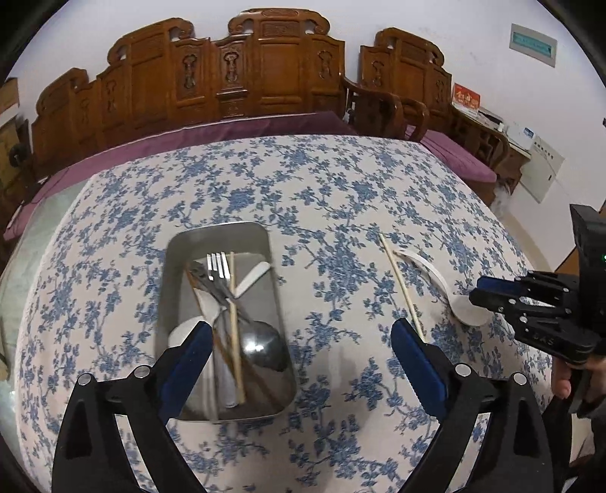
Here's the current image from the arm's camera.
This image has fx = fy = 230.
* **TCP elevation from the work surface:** 12 centimetres
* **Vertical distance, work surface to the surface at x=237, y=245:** 2 centimetres
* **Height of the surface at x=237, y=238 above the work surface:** 3 centimetres
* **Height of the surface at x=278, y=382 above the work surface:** 0 centimetres
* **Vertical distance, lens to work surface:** 24 centimetres
